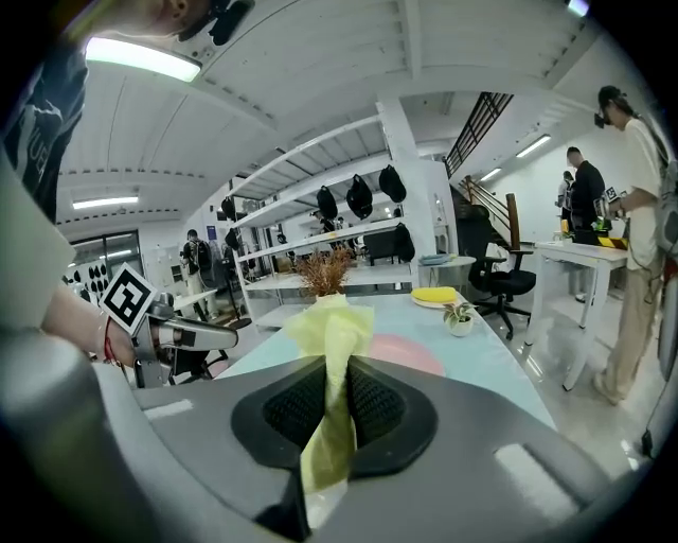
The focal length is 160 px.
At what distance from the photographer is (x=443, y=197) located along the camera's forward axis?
2.82 metres

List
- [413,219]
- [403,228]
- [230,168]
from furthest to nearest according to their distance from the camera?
[230,168] → [413,219] → [403,228]

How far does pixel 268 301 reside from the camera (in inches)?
99.92

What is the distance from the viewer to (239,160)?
2085mm

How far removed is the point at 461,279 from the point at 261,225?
2420 millimetres

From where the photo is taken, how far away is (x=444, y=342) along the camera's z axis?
1.018 feet

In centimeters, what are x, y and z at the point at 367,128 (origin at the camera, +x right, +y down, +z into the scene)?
(23.5, -119.6, 103.8)

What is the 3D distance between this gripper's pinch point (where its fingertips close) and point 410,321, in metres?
0.41

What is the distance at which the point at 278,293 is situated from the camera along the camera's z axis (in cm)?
243.0

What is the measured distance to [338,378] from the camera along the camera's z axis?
0.09m

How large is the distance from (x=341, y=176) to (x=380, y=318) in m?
1.10

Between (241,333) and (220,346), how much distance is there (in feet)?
7.61

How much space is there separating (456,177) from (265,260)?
737.6cm

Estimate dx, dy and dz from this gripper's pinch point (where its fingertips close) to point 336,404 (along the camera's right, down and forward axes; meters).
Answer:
(0.006, 0.032, -0.019)

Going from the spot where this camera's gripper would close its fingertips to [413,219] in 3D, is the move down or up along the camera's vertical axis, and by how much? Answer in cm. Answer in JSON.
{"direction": "up", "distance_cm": 49.4}

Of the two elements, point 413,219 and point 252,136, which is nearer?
point 413,219

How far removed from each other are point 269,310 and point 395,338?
2473mm

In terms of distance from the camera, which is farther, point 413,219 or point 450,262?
point 413,219

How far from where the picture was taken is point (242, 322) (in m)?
2.29

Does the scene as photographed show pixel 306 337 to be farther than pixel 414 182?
No

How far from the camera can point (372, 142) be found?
1.26 meters

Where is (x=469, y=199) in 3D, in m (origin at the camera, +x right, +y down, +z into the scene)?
(4.037, -2.288, 3.841)

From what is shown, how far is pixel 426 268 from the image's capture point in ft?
3.92

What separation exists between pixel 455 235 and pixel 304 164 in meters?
3.14

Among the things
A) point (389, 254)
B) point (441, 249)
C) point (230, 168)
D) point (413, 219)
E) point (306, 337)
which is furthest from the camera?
point (441, 249)

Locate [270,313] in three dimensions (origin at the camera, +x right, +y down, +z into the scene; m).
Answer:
(-0.967, 0.558, 2.148)

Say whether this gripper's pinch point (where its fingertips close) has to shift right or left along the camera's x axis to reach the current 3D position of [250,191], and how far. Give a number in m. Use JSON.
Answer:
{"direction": "left", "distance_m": 1.092}
